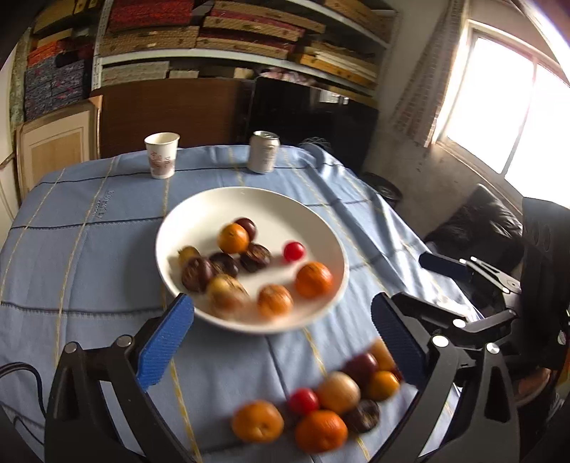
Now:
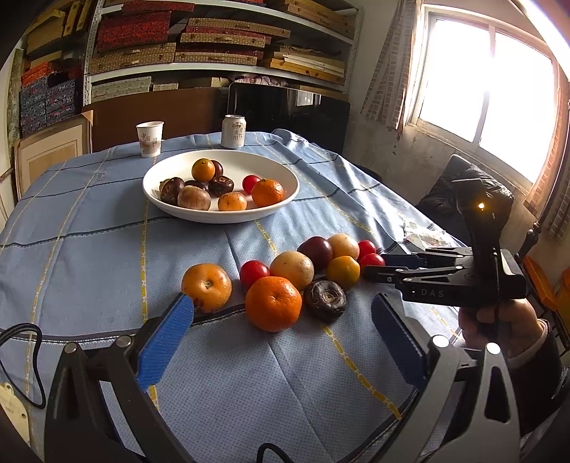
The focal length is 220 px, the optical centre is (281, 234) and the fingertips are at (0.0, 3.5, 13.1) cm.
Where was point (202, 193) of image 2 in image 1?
[239, 295]
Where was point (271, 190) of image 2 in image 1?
[319, 282]
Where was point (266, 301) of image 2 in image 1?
[318, 444]
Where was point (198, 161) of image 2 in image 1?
[227, 229]
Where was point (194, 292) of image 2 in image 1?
[249, 438]
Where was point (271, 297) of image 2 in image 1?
[323, 440]
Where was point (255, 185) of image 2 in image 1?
[299, 266]
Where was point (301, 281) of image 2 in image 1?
[347, 409]
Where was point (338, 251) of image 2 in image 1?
[380, 365]
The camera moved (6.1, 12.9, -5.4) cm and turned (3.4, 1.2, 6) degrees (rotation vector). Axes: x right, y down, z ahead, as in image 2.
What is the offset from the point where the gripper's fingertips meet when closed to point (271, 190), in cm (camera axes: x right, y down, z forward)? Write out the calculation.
Match in image 1: (319, 282)
Lens distortion: small
Corrected for the turn = (319, 282) rotated by (-3.4, -1.2, -6) degrees = (320, 292)
Disparity in y = 292 - 190 = 102 px
Pixels from centre = 292 - 234 = 58 px
Depth = (focal length · move down - pixels from centre · move ahead) / disparity = (220 · 12.9 - 58 · (-5.4)) / 102 = (2838 - (-313.2)) / 102 = 3151.2 / 102 = 30.9 cm
Right of the camera ≈ -1.5 cm
Down from the camera ≈ -6.4 cm
Offset = (right, down, depth) - fingertips = (-1.5, -6.4, 30.9) - (0.0, 3.5, 13.1) = (-1.5, -9.9, 17.8) cm
Between the fingers? no
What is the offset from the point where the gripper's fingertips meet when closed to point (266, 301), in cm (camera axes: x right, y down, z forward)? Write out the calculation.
Match in image 1: (318, 444)
Lens distortion: too large to triangulate
Depth by eye ≈ 16.1 cm
Right of the camera ≈ -1.1 cm
Down from the camera ≈ 5.1 cm
Offset = (right, down, depth) - fingertips = (-1.1, 5.1, 16.1) - (0.0, 3.5, 13.1) = (-1.1, 1.6, 3.0) cm
Between the fingers? no
